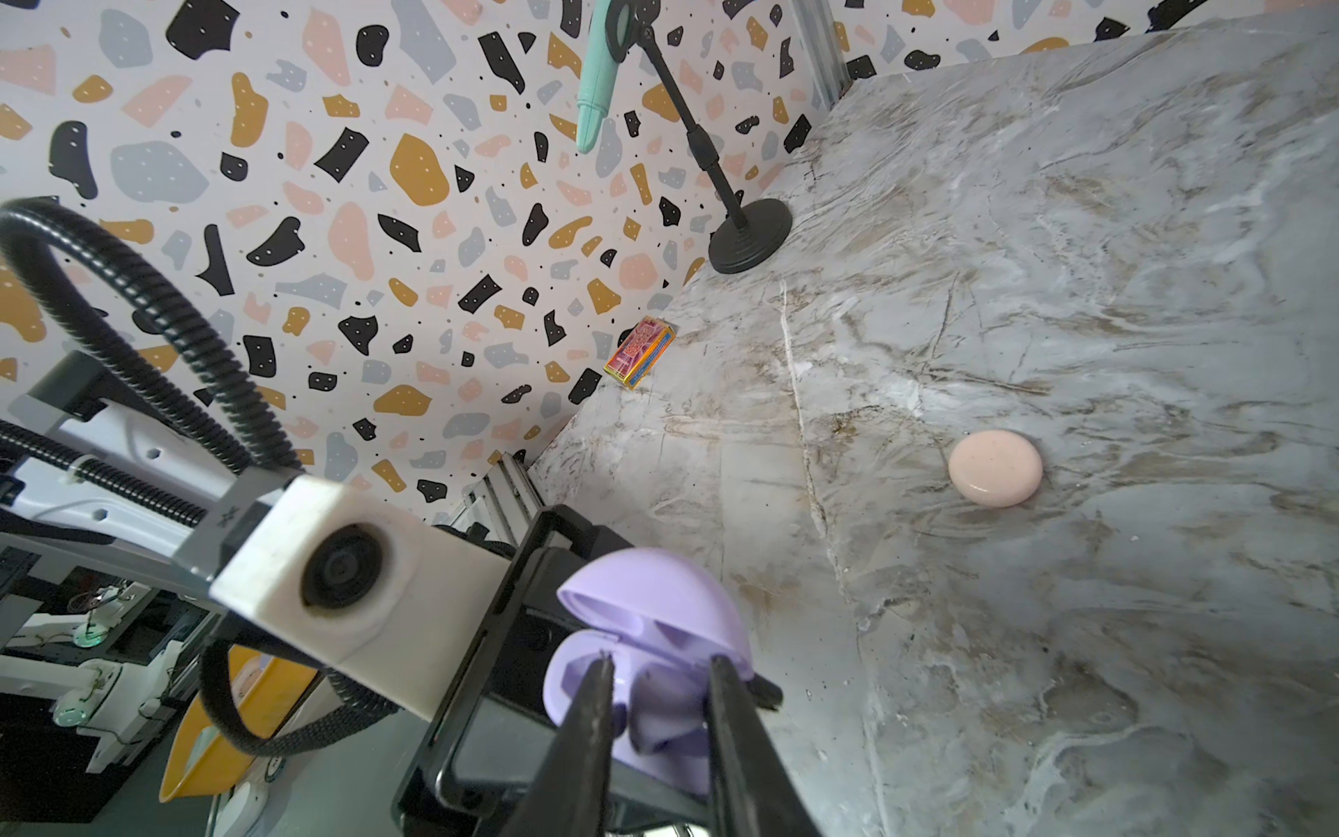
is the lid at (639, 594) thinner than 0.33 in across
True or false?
false
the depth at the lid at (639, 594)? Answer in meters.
roughly 0.103 m
